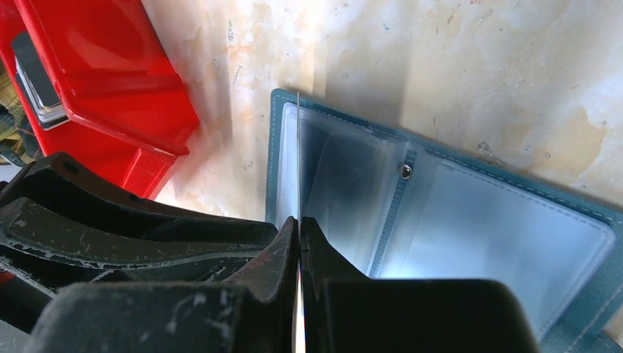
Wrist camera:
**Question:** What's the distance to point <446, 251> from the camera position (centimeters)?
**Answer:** 13 cm

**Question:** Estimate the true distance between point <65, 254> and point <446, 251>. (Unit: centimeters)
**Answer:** 15 cm

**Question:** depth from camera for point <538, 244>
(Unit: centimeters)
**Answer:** 11 cm

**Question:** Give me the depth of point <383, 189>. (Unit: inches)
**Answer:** 6 in

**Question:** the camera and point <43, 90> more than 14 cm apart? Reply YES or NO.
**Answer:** YES

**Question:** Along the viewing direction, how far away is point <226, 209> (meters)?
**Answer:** 0.24 m

